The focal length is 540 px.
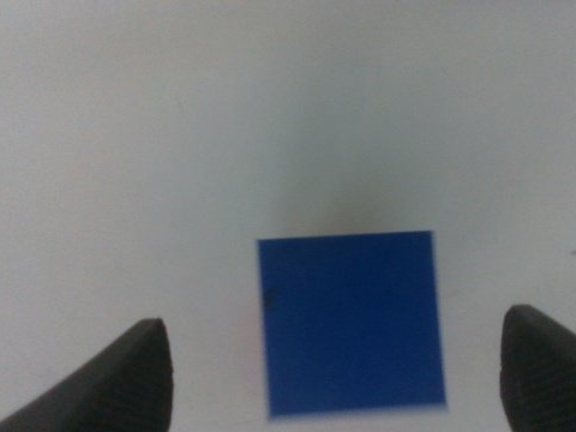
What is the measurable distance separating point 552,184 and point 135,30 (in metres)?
0.24

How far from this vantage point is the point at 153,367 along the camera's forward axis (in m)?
0.11

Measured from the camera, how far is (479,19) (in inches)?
11.80

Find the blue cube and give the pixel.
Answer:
(352, 322)

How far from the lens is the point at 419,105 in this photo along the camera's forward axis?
0.30 metres

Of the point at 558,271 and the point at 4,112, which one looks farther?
the point at 4,112

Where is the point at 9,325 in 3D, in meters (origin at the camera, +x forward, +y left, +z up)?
(0.294, 0.144, -0.057)

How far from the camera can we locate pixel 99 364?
0.10 m

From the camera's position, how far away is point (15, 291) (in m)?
0.30

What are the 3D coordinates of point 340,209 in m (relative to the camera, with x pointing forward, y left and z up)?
(0.290, -0.028, 0.004)

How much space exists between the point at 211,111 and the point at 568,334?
239 mm

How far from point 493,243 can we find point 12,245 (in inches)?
10.02

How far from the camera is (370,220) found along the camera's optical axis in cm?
28.8

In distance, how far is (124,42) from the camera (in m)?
0.31

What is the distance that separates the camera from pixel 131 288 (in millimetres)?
290

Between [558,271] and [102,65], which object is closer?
[558,271]

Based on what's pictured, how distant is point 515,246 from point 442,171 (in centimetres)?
5.6
